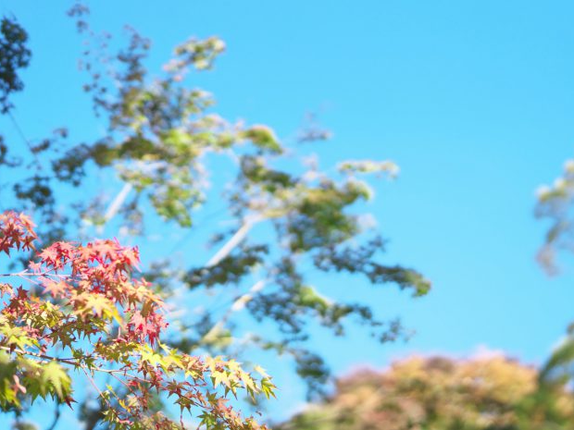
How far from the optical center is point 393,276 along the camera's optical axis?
7.60 m

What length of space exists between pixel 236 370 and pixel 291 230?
6.12m

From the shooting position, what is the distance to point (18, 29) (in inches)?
267

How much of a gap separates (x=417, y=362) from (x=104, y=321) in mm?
6910

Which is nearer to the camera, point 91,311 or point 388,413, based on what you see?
point 91,311

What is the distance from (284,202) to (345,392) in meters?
2.59

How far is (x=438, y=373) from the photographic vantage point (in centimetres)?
907

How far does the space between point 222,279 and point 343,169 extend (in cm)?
234

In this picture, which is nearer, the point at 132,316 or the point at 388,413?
the point at 132,316

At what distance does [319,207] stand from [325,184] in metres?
0.52

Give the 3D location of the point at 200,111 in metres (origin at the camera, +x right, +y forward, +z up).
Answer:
(-1.11, 9.03, 1.33)

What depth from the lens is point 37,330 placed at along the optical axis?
2.96 m

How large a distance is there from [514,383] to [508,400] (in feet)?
0.75

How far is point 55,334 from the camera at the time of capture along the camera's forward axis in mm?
2903

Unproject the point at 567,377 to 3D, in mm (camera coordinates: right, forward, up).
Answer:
(3406, 8633, -1982)

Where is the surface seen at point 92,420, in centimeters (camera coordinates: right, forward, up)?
(-189, 683, -199)

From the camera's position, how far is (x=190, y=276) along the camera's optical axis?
8.13 meters

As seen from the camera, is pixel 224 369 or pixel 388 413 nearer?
pixel 224 369

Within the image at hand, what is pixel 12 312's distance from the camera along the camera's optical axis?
3.00 meters

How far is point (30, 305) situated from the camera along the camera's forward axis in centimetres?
301

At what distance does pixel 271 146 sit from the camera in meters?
9.44
